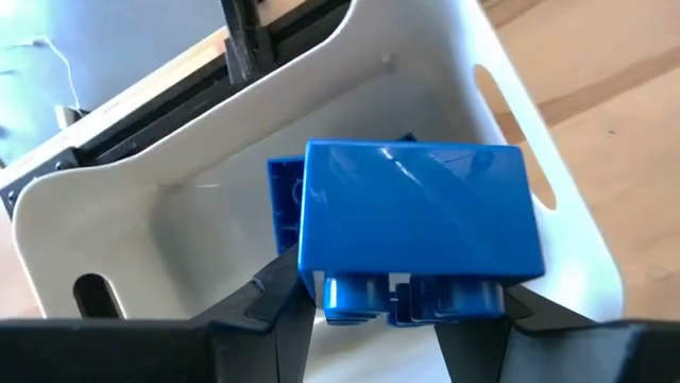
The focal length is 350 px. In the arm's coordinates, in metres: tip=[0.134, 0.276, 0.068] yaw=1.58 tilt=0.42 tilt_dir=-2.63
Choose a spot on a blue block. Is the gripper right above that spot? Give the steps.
Blue block: at (413, 230)
Spot straight below the gripper: (374, 254)
Error right in the image ≈ 0.013 m
Error up in the image ≈ 0.013 m
Image right, in the arm's axes = (cos(yaw), sin(yaw)) = (cos(1.58), sin(1.58)) = (-0.009, 1.000)
Image up, in the arm's axes = (-sin(yaw), cos(yaw)) = (-1.000, -0.009)
Move = error right × image right + error up × image up = 0.013 × (-0.009, 1.000) + 0.013 × (-1.000, -0.009) = (-0.013, 0.013) m
Target = tip + move = (0.134, 0.276) + (-0.013, 0.013) = (0.121, 0.289) m
Length of the move = √((-0.013)² + 0.013²) = 0.018 m
Lined up (within 0.02 m)? 0.018 < 0.02, so yes
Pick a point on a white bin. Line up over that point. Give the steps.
White bin: at (191, 230)
Spot straight below the gripper: (374, 254)
Error right in the image ≈ -0.123 m
Error up in the image ≈ -0.001 m
Image right, in the arm's axes = (cos(yaw), sin(yaw)) = (cos(1.58), sin(1.58)) = (-0.009, 1.000)
Image up, in the arm's axes = (-sin(yaw), cos(yaw)) = (-1.000, -0.009)
Move = error right × image right + error up × image up = -0.123 × (-0.009, 1.000) + (-0.001) × (-1.000, -0.009) = (0.002, -0.123) m
Target = tip + move = (0.134, 0.276) + (0.002, -0.123) = (0.136, 0.153) m
Length of the move = √(0.002² + (-0.123)²) = 0.123 m
Lined up to begin with (within 0.02 m)? 0.123 ≥ 0.02, so no
